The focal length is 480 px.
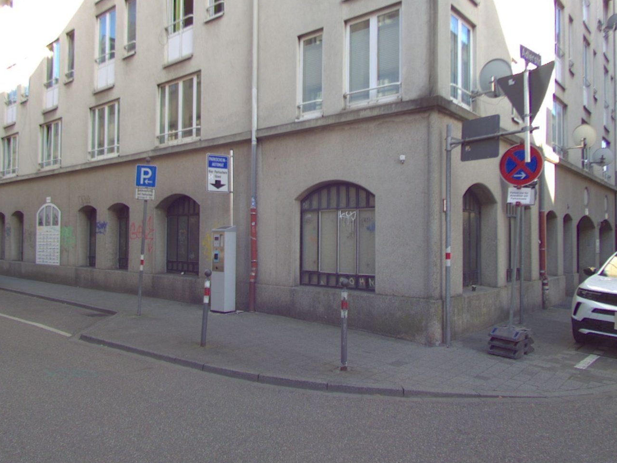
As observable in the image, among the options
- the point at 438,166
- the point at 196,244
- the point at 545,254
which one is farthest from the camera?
the point at 196,244

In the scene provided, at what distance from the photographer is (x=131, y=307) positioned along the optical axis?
415 inches

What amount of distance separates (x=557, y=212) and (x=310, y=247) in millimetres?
7465

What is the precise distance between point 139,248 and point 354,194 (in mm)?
6242

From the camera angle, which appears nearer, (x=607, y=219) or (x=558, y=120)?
(x=558, y=120)

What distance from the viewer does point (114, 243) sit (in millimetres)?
13153

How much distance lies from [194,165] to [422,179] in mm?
5409

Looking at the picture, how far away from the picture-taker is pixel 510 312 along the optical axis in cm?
963

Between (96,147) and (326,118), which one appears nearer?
(326,118)

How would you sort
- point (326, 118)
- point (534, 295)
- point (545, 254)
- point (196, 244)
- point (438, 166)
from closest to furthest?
point (438, 166), point (326, 118), point (534, 295), point (545, 254), point (196, 244)

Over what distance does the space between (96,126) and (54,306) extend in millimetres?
5239

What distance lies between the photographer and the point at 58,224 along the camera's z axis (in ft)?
48.0

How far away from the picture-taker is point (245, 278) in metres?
9.64

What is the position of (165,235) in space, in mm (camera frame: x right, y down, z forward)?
(-3623, 104, 11916)

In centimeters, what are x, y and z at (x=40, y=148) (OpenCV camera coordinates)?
(-920, -276, 1576)

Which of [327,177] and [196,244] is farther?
[196,244]

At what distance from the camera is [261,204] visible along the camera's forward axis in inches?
372

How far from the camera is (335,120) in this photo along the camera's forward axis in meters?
8.25

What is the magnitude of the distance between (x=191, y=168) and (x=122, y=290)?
3988 mm

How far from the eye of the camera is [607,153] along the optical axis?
15.8 m

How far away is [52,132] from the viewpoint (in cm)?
1523

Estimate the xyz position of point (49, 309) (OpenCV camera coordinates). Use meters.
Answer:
(-5.94, 1.74, 10.56)

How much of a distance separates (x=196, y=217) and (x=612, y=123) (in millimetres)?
17202
